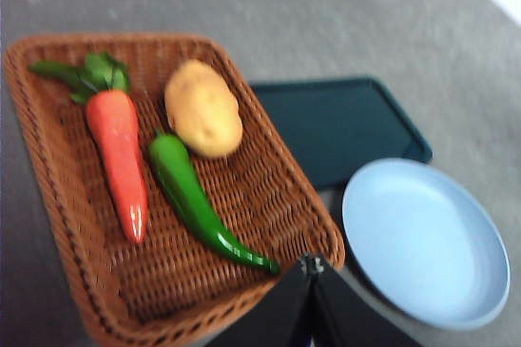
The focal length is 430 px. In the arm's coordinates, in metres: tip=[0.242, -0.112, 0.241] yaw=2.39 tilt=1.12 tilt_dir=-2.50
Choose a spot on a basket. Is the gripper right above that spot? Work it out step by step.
Basket: pixel (57, 191)
Going straight down, the gripper lands: below the image
Gap right in the image ≈ -0.128 m
Gap up in the image ≈ 0.128 m
Image right, in the arm's axes = (cos(yaw), sin(yaw)) = (cos(2.39), sin(2.39)) = (-0.731, 0.683)
Image up, in the arm's axes = (-sin(yaw), cos(yaw)) = (-0.683, -0.731)
Move = gap right × image right + gap up × image up = -0.128 × (-0.731, 0.683) + 0.128 × (-0.683, -0.731) = (0.006, -0.181) m
Goal = tip + move = (0.242, -0.112) + (0.006, -0.181) = (0.248, -0.293) m
Length of the move = √(0.006² + (-0.181)²) = 0.181 m
Lined up (within 0.02 m)? 0.181 ≥ 0.02, so no
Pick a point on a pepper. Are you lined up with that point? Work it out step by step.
Pepper: pixel (195, 202)
Going straight down, the gripper lands: below the image
Gap right in the image ≈ -0.036 m
Gap up in the image ≈ 0.156 m
Image right, in the arm's axes = (cos(yaw), sin(yaw)) = (cos(2.39), sin(2.39)) = (-0.731, 0.683)
Image up, in the arm's axes = (-sin(yaw), cos(yaw)) = (-0.683, -0.731)
Move = gap right × image right + gap up × image up = -0.036 × (-0.731, 0.683) + 0.156 × (-0.683, -0.731) = (-0.080, -0.139) m
Goal = tip + move = (0.242, -0.112) + (-0.080, -0.139) = (0.162, -0.251) m
Length of the move = √((-0.080)² + (-0.139)²) = 0.160 m
Lined up (within 0.02 m)? 0.160 ≥ 0.02, so no
